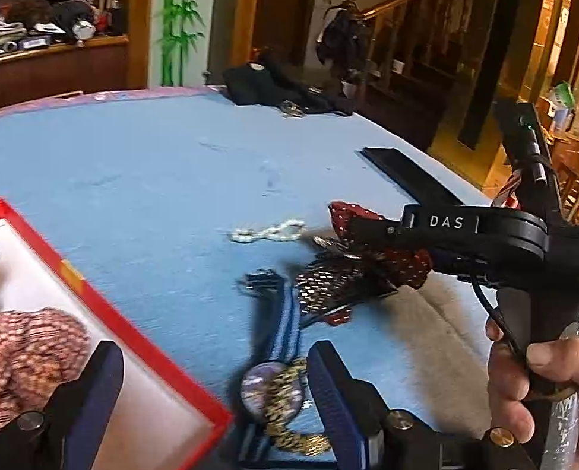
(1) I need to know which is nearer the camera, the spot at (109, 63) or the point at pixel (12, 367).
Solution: The point at pixel (12, 367).
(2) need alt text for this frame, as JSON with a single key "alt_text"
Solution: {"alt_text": "A hand holds a black device marked DAS over a blue table scattered with hair accessories, beside a white tray."}
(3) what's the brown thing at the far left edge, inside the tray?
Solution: It's a brown patterned, bunched-up piece of fabric that looks like a scrunchie.
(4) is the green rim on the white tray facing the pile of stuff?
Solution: The tray's rim is red, not green, and it does face the pile.
